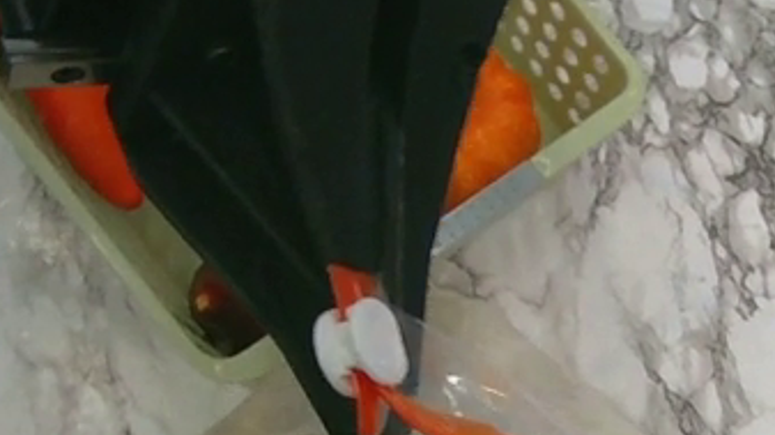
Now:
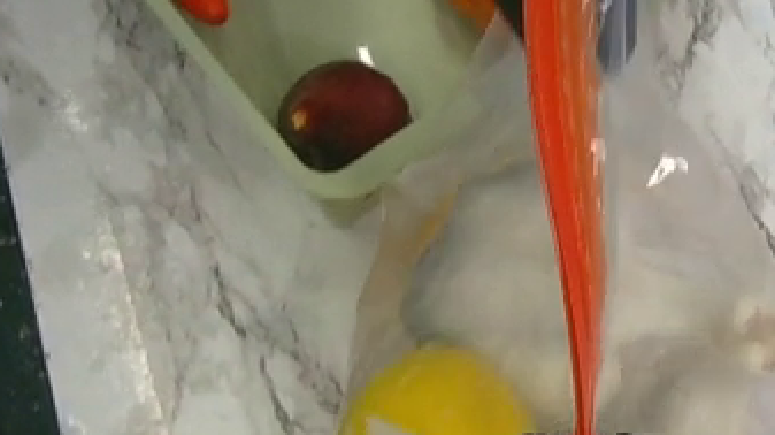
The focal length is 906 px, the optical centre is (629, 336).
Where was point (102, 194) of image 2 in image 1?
[19, 359]
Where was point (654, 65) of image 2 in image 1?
[556, 230]
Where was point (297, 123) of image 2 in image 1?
[201, 304]
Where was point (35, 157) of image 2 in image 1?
out of view
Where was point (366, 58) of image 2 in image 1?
hidden
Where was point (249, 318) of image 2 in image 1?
out of view
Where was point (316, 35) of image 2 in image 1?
hidden
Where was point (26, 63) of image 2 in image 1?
out of view
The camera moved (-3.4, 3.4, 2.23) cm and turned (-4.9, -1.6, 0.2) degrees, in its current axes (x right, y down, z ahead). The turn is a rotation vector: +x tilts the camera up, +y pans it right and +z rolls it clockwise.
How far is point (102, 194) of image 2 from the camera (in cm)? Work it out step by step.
Same point in image 1: (19, 359)
Lens distortion: too large to triangulate
Estimated depth ≈ 35.1 cm
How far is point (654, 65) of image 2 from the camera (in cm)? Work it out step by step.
Same point in image 1: (556, 230)
Lens distortion: small
Corrected for the turn = (556, 230) rotated by (4.9, 1.6, -0.2) degrees = (580, 151)
Disparity in y = 151 − 65 = 86 px
Pixels from centre = 151 − 336 = -185 px
Depth = (focal length × move down − pixels from centre × move ahead) / disparity = (906 × 3.4 − (-185) × 2.23) / 86 = (3080.4 − (-412.55)) / 86 = 3492.95 / 86 = 40.6 cm
